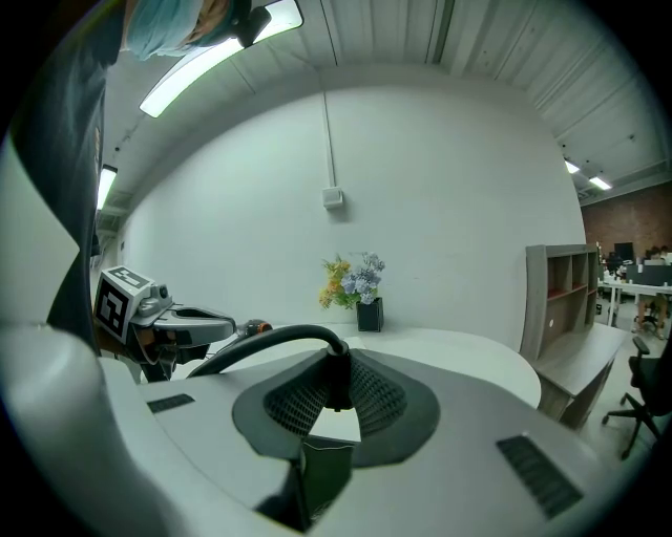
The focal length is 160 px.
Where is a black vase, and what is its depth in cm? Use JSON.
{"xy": [370, 314], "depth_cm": 59.3}
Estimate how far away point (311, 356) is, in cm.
9.8
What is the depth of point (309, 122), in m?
0.746
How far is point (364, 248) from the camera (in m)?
0.714
